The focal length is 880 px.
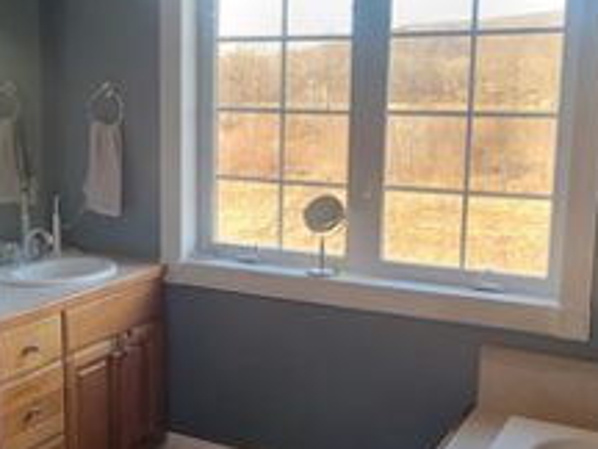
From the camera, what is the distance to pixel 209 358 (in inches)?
131

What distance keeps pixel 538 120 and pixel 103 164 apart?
1.57 m

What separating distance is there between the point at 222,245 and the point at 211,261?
9 cm

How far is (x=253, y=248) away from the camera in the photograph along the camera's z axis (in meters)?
3.32

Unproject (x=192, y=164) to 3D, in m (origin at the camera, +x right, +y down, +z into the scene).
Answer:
(-0.42, -0.23, 3.30)

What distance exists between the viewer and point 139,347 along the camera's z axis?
3.24 meters

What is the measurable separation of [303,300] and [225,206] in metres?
0.50

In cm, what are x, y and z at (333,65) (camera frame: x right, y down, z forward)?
(10, -55, 307)

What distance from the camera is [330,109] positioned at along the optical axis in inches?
122

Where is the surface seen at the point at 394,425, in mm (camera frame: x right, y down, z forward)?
(305, 681, 3042)

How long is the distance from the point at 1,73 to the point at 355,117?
133 centimetres

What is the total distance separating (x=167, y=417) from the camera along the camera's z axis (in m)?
3.45

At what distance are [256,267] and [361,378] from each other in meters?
0.55

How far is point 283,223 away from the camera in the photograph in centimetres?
326

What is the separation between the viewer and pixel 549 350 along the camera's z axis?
282cm

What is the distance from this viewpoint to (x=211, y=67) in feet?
10.6

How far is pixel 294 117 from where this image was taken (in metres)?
3.16

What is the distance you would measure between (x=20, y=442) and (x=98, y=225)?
104cm
